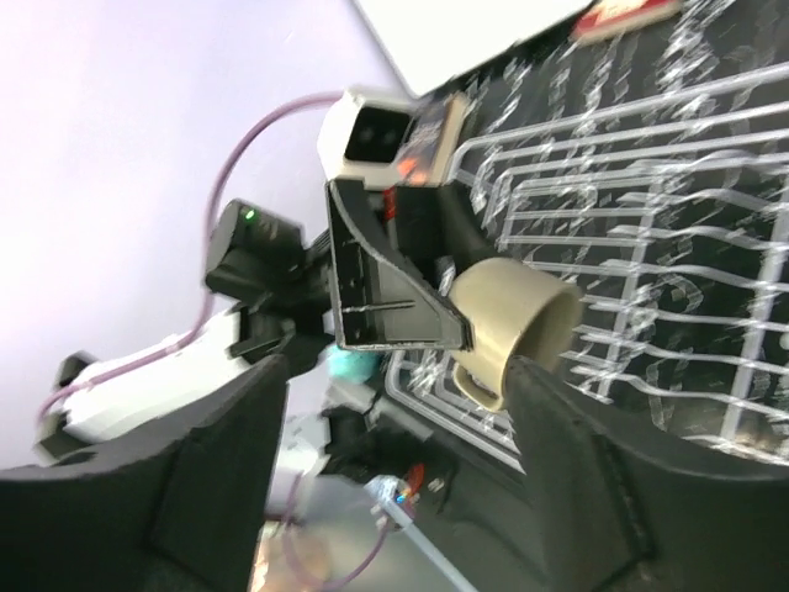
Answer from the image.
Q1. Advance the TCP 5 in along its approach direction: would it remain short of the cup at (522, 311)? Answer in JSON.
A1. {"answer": false}

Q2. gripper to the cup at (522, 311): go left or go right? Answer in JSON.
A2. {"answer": "right"}

